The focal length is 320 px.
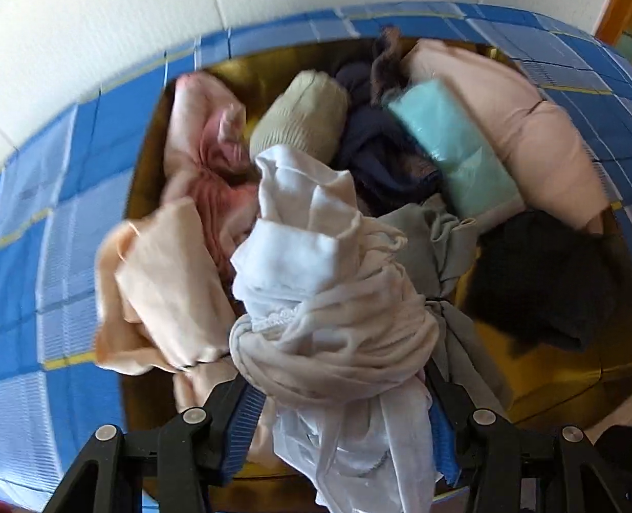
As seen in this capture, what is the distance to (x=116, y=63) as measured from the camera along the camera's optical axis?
0.32 m

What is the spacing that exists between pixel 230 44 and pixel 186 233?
295mm

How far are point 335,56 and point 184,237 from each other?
0.20 m

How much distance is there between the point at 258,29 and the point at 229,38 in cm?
3.6

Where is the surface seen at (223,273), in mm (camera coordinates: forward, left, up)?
(158, 48, -9)

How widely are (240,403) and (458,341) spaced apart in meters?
0.09

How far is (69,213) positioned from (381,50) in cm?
31.5

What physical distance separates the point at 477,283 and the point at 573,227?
6.9 cm

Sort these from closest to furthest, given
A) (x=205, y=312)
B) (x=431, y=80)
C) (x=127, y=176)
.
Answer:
(x=205, y=312), (x=431, y=80), (x=127, y=176)

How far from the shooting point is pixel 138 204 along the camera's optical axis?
0.551ft

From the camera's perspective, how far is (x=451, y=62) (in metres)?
0.17

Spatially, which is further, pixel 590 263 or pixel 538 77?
pixel 538 77

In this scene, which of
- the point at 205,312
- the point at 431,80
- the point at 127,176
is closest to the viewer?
the point at 205,312

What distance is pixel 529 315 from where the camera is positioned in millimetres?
133

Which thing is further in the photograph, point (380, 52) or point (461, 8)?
point (461, 8)

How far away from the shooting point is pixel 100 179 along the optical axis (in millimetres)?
250

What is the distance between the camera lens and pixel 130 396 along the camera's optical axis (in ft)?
0.41

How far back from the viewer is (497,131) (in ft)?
0.52

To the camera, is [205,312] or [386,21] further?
[386,21]

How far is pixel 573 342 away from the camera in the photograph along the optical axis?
0.12 metres

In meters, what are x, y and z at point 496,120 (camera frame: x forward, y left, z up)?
(0.159, -0.109, 0.085)

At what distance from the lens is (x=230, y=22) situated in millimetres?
329

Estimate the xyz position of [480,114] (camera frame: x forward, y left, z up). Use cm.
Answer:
(16.5, -10.2, 9.1)
